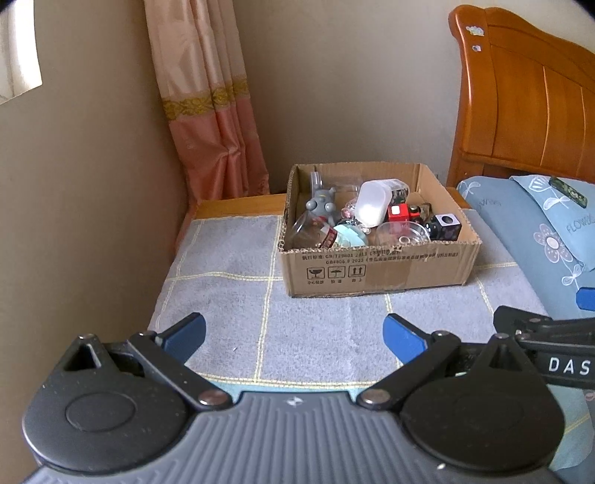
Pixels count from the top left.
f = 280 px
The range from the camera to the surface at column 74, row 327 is 37.7 centimeters.
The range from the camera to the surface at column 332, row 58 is 76.1 centimeters.
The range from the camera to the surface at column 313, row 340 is 29.9 centimeters.
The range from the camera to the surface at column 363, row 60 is 75.1 centimeters.
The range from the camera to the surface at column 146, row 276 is 62.1 centimeters.
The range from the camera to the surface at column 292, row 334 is 30.9 centimeters.
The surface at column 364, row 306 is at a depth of 32.8 centimeters.
